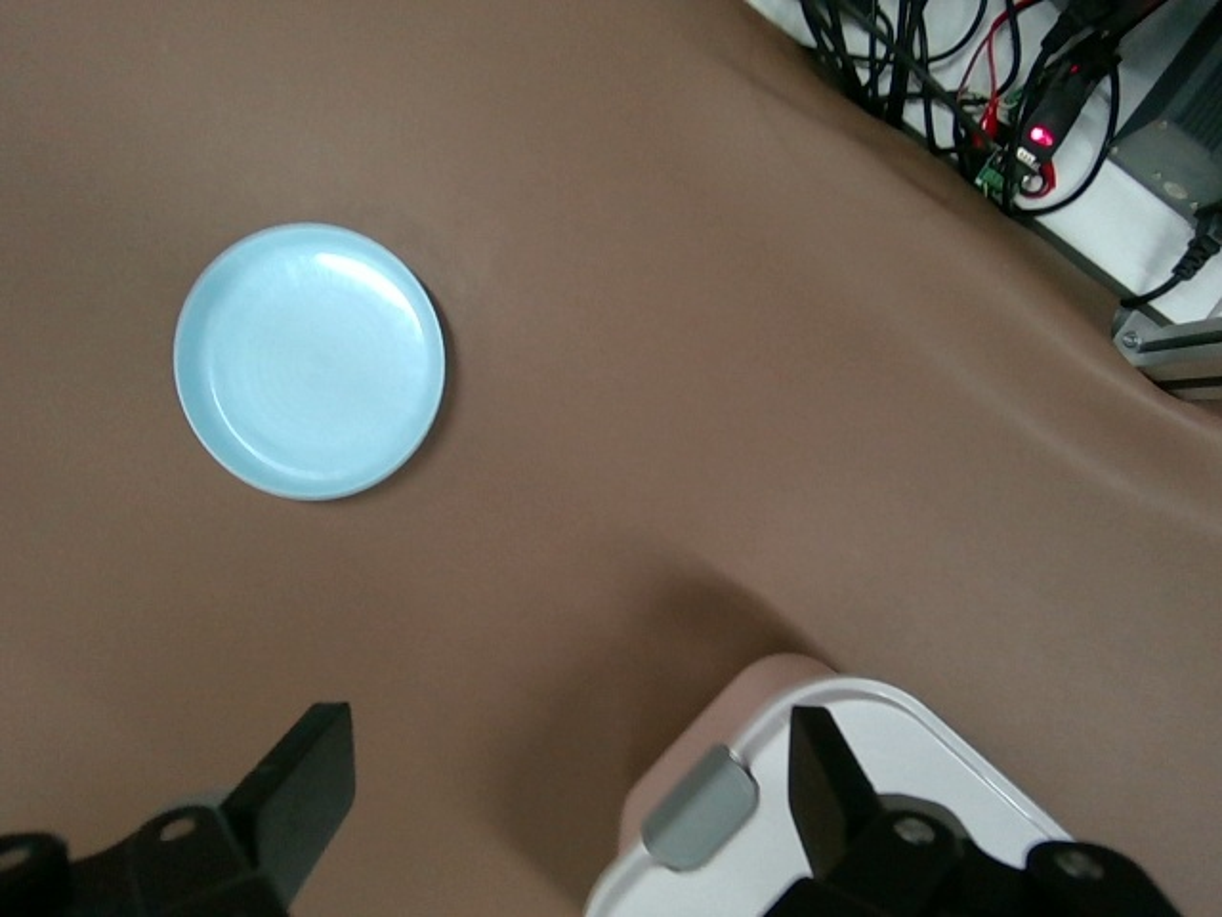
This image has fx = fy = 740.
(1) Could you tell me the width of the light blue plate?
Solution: About 0.184 m.
